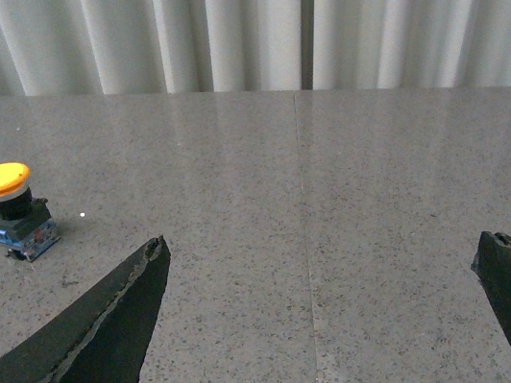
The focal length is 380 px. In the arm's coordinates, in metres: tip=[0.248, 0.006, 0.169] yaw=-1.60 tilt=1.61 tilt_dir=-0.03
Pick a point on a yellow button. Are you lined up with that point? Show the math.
Yellow button: pixel (2, 179)
Going straight down, the gripper lands: below the image
Offset right in the image: about -0.230 m
Offset up in the image: about 0.179 m
Image right, in the arm's axes = (cos(yaw), sin(yaw)) = (cos(-1.60), sin(-1.60)) = (-0.029, -1.000)
Image up, in the arm's axes = (-sin(yaw), cos(yaw)) = (1.000, -0.029)
Move = offset right * image right + offset up * image up = -0.230 * (-0.029, -1.000) + 0.179 * (1.000, -0.029) = (0.186, 0.225) m
Target = tip + move = (0.248, 0.006) + (0.186, 0.225) = (0.434, 0.231) m
Distance to move = sqrt(0.186^2 + 0.225^2) = 0.292 m
Lined up (within 0.02 m)? 0.292 >= 0.02, so no
